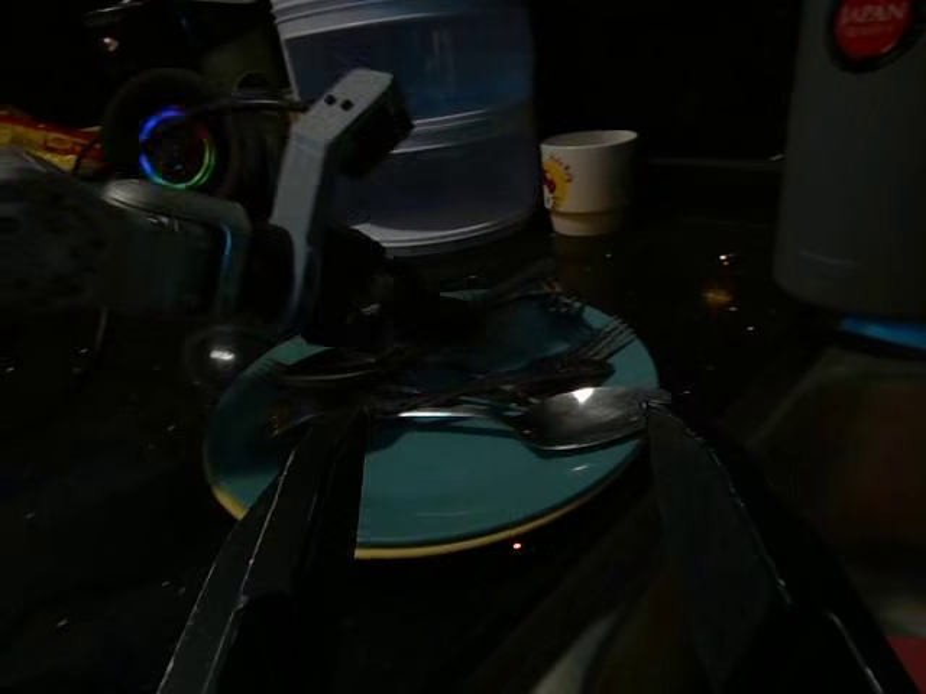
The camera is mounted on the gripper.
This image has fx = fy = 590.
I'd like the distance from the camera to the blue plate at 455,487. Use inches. About 9.7 in.
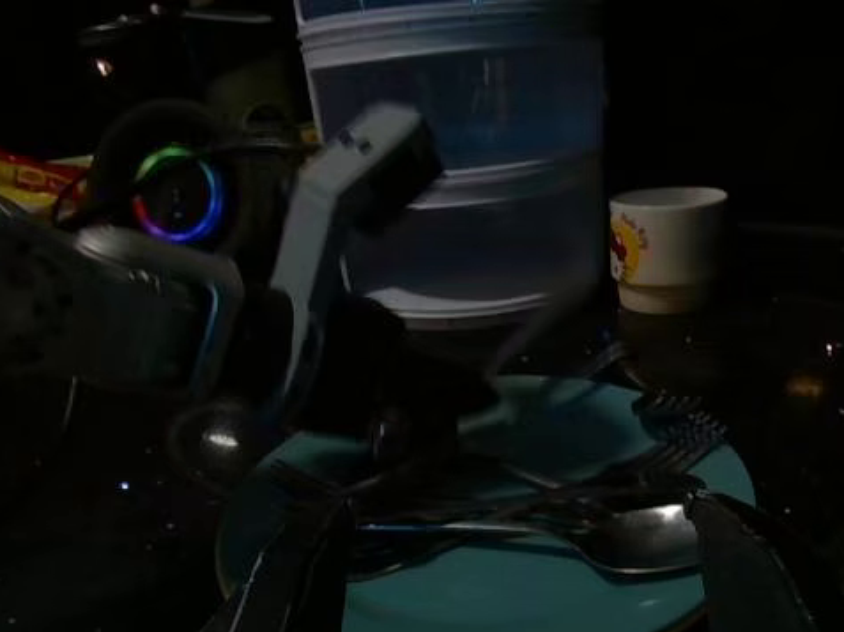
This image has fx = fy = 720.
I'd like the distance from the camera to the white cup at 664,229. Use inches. About 20.0 in.
